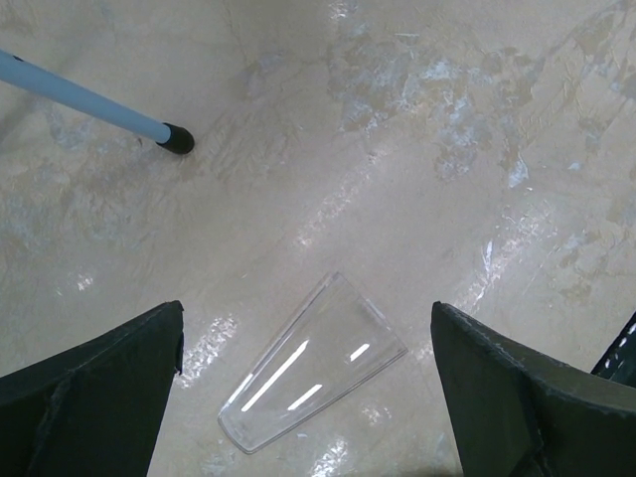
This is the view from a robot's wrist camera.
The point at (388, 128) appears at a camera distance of 13.1 inches.
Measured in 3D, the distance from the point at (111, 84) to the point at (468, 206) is 11.4 inches.
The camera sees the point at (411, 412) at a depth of 12.4 inches.
